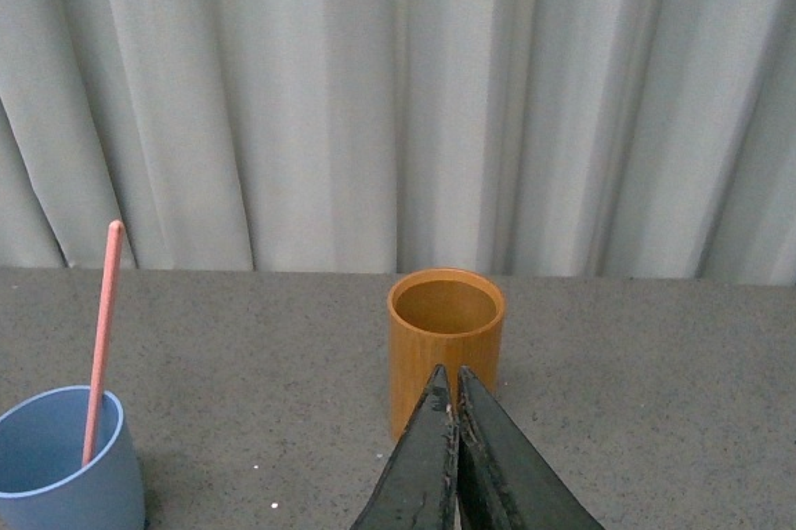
In the wrist-mounted camera's frame, is an up or a down shift needed to point at the blue cup near (x=79, y=516)?
down
Where does the blue cup near (x=79, y=516) sit laterally compared with the fingertips, in centimetres? Use signs: + is left.
+18.3
Along the approach vector, what's the offset from the TCP to the blue cup near (x=79, y=516), in centimetres?
11.4
